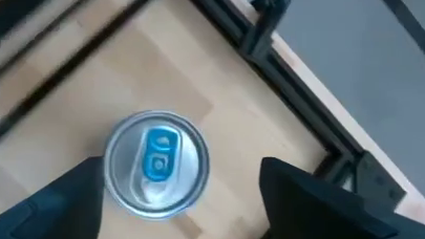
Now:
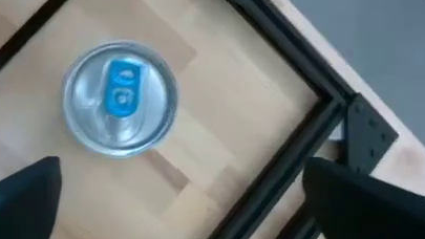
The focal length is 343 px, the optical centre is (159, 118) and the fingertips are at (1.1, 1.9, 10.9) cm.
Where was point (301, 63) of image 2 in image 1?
[313, 120]
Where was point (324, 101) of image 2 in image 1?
[334, 156]
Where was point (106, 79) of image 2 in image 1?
[144, 146]
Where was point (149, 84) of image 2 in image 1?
[183, 150]
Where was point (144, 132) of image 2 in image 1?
[176, 196]
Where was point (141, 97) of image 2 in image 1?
[176, 163]
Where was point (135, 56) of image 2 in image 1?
[171, 123]
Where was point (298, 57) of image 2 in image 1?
[310, 114]
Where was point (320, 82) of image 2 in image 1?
[330, 139]
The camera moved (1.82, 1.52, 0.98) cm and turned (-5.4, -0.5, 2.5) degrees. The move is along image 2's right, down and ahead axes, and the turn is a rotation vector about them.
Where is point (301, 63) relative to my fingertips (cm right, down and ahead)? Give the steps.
In image 1: (313, 120)
Lens distortion: small
Corrected for the turn = (313, 120) rotated by (5.4, 0.5, -2.5) degrees = (317, 81)
Shift in y = 81 − 63 = 18 px
Pixels from centre = 81 − 118 = -37 px
Depth = (focal length × move down − pixels from centre × move ahead) ÷ shift = (343 × 1.52 − (-37) × 0.98) ÷ 18 = (521.36 − (-36.26)) ÷ 18 = 557.62 ÷ 18 = 31.0 cm
Right of the camera = (x − centre x) × depth ÷ focal length = (301 − 159) × 31.0 ÷ 343 = 12.8 cm
Down from the camera = (y − centre y) × depth ÷ focal length = (63 − 118) × 31.0 ÷ 343 = -5.0 cm
From the fingertips = (right, down, depth) − fingertips = (12.8, -5.0, 31.0) − (1.1, 1.9, 10.9) = (11.7, -6.9, 20.1) cm
Would closing now pinch that exact spot? no
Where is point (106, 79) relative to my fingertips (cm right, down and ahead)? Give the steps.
In image 1: (144, 146)
Lens distortion: small
Corrected for the turn = (144, 146) rotated by (5.4, 0.5, -2.5) degrees = (148, 114)
Shift in x = 148 − 106 = 42 px
Pixels from centre = 148 − 159 = -11 px
Depth = (focal length × move right − pixels from centre × move ahead) ÷ shift = (343 × 1.82 − (-11) × 0.98) ÷ 42 = (624.26 − (-10.78)) ÷ 42 = 635.04 ÷ 42 = 15.1 cm
Right of the camera = (x − centre x) × depth ÷ focal length = (106 − 159) × 15.1 ÷ 343 = -2.3 cm
Down from the camera = (y − centre y) × depth ÷ focal length = (79 − 118) × 15.1 ÷ 343 = -1.7 cm
From the fingertips = (right, down, depth) − fingertips = (-2.3, -1.7, 15.1) − (1.1, 1.9, 10.9) = (-3.4, -3.6, 4.2) cm
Would closing now pinch that exact spot? no
